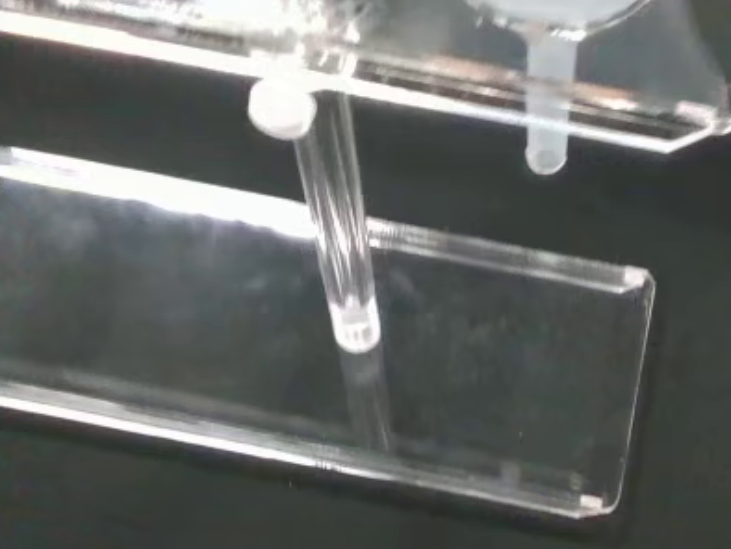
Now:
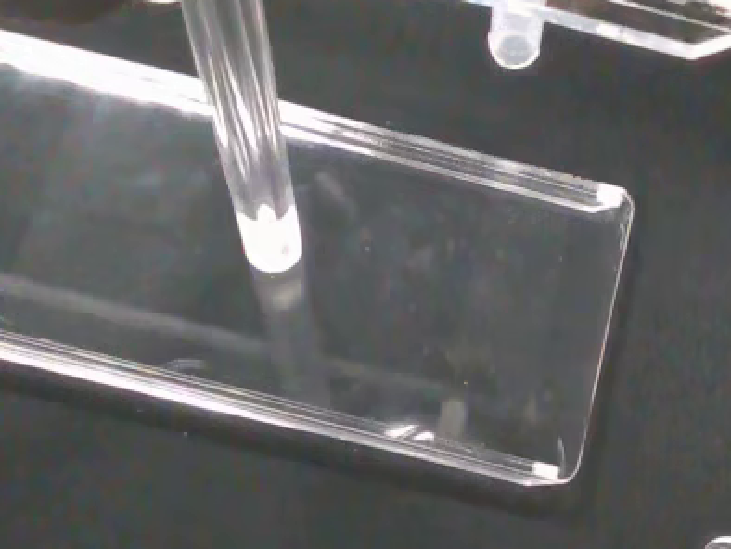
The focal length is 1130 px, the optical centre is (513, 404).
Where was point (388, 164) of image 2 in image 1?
[448, 262]
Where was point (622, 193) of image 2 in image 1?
[645, 274]
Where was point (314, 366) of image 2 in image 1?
[394, 425]
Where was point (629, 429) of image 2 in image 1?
[661, 466]
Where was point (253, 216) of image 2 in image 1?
[342, 306]
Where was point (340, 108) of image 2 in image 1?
[407, 218]
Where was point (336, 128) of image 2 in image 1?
[404, 235]
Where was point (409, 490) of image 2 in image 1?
[476, 524]
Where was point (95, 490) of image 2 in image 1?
[220, 533]
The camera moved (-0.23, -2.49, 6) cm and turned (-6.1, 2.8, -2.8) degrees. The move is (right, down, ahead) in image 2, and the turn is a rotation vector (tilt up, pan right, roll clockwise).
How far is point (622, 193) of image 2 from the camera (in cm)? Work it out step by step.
Match in image 1: (645, 274)
Lens distortion: small
Without the rotation = (645, 274) rotated by (6.1, -2.8, 2.8) degrees = (600, 156)
Parallax in y = 156 - 193 = -37 px
Pixels from centre = 156 - 404 = -248 px
Depth = (focal length * move down - pixels from centre * move ahead) / parallax = (1130 * (-2.49) - (-248) * 6) / (-37) = (-2813.7 - (-1488)) / (-37) = -1325.7 / (-37) = 35.8 cm
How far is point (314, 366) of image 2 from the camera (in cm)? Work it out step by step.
Match in image 1: (394, 425)
Lens distortion: small
Without the rotation = (394, 425) rotated by (6.1, -2.8, 2.8) degrees = (339, 297)
Parallax in y = 297 - 366 = -69 px
Pixels from centre = 297 - 404 = -107 px
Depth = (focal length * move down - pixels from centre * move ahead) / parallax = (1130 * (-2.49) - (-107) * 6) / (-69) = (-2813.7 - (-642)) / (-69) = -2171.7 / (-69) = 31.5 cm
